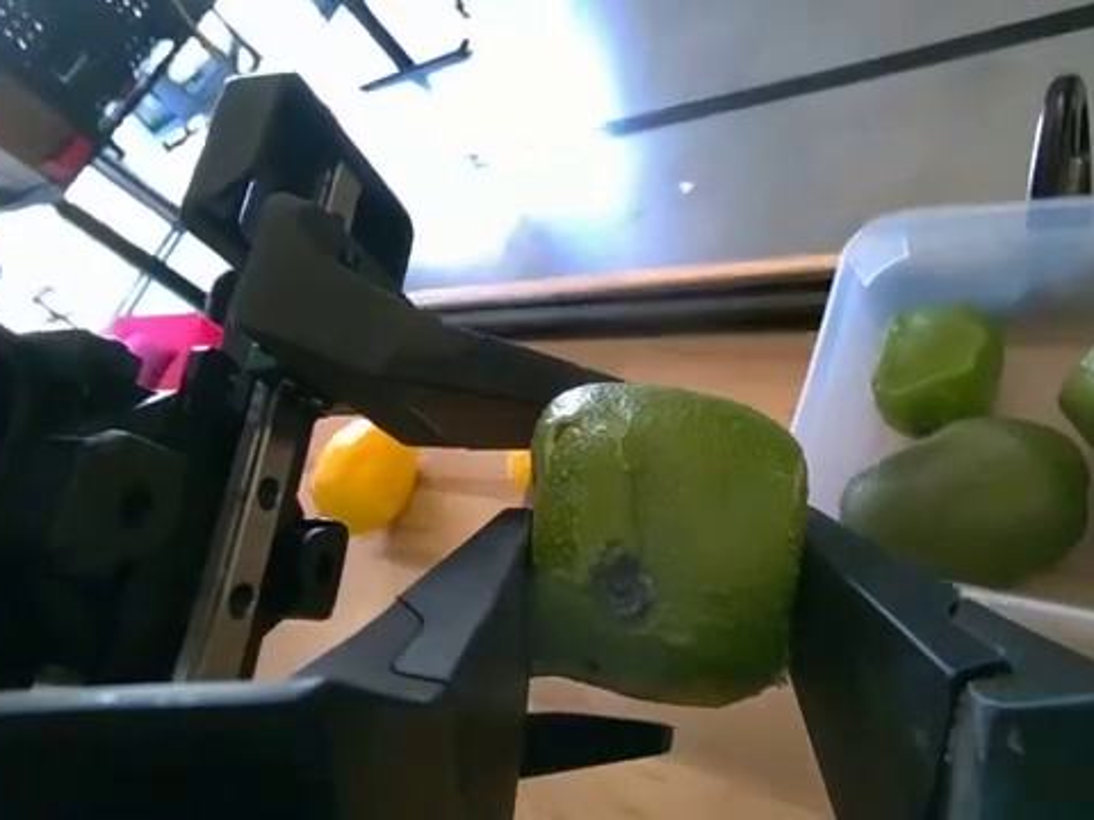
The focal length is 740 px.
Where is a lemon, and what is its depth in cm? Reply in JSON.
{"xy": [363, 479], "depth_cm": 38.4}
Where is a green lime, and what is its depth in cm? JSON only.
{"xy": [940, 363], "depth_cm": 24.4}
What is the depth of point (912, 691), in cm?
6.7
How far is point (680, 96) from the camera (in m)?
2.076
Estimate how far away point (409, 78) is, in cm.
330.1
